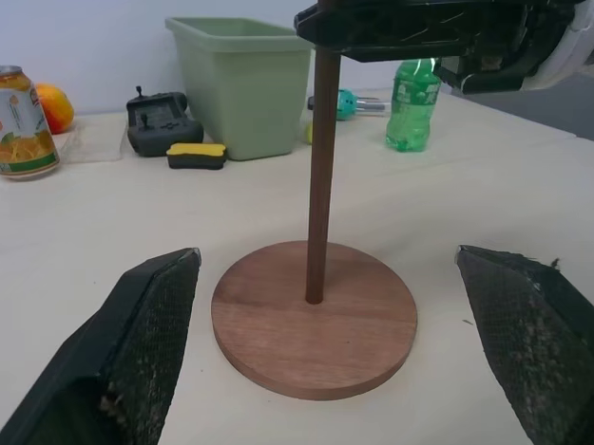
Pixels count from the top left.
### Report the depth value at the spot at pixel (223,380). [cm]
21.6 cm.

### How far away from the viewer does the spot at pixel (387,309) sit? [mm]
251 mm.

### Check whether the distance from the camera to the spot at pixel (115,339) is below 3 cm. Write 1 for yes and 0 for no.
0

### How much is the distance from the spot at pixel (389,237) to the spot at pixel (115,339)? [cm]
30.9 cm.

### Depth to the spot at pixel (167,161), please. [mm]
490 mm.

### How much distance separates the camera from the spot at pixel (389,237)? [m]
0.348 m.

